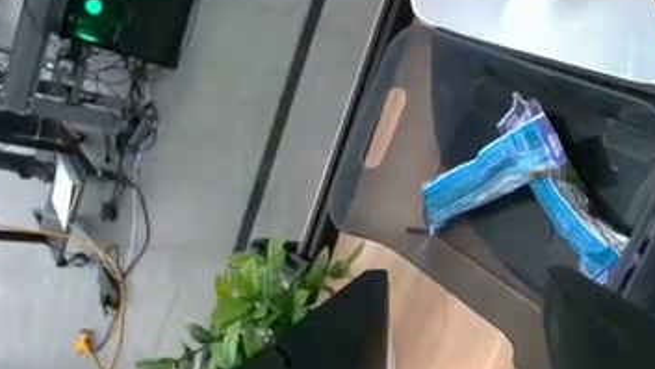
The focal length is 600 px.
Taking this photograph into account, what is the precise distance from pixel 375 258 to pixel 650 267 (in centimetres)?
22.9

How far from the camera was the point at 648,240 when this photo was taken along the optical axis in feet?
0.86

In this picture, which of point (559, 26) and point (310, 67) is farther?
point (310, 67)

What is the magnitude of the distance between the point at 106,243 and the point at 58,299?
25.46 inches

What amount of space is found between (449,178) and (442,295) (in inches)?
3.45

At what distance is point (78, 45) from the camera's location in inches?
107.99

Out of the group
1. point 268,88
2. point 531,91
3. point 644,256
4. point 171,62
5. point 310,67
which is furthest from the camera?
point 171,62

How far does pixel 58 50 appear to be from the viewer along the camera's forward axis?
2948 mm

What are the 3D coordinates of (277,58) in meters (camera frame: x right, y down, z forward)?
(-0.172, -0.458, 2.243)

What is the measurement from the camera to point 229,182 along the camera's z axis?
239.2cm

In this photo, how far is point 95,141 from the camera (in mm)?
3341

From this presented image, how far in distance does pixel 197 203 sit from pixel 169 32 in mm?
803

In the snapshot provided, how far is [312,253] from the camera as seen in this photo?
50.7cm

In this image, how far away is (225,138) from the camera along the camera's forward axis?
245.6cm

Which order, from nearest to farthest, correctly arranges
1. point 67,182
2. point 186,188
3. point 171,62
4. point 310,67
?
1. point 310,67
2. point 186,188
3. point 171,62
4. point 67,182

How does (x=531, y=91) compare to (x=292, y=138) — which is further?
(x=292, y=138)

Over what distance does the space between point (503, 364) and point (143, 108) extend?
2.91 metres

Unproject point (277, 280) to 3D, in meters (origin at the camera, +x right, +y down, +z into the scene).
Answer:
(-0.029, 0.060, 0.378)

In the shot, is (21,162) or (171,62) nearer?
(171,62)

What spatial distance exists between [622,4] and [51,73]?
10.140 ft

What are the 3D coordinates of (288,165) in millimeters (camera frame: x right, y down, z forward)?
(-124, -63, 2113)

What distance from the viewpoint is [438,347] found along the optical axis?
0.42 meters

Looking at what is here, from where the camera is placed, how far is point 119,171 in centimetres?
319.9
